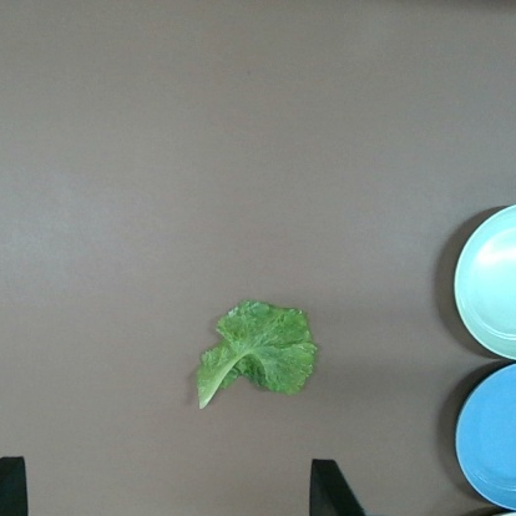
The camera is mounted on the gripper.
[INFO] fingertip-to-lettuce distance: 449 mm.
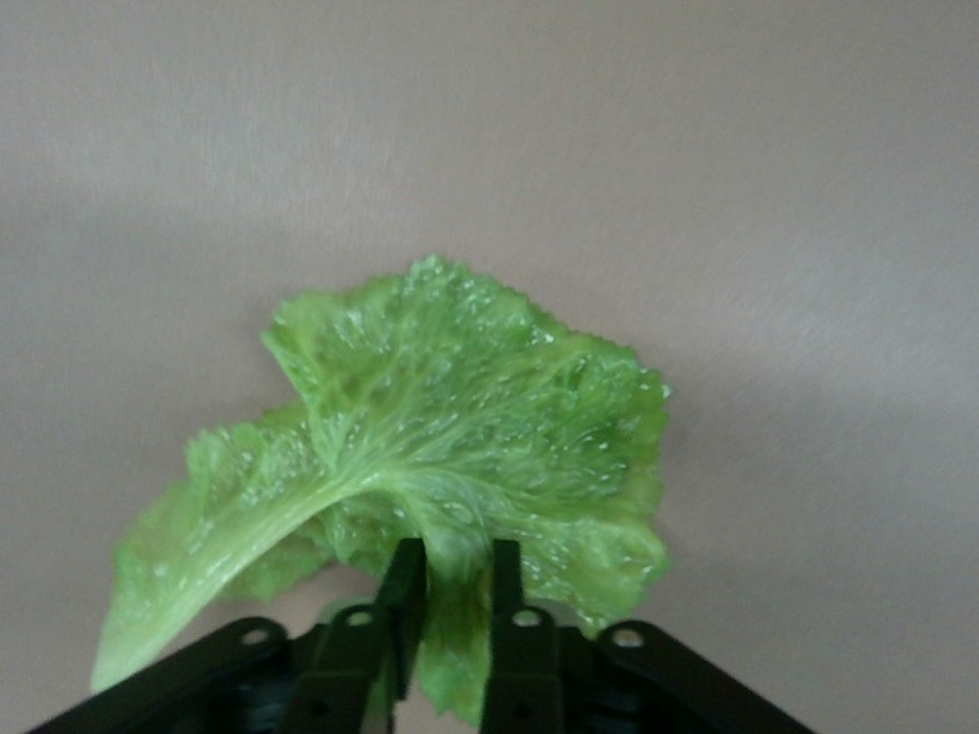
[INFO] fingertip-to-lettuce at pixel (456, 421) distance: 51 mm.
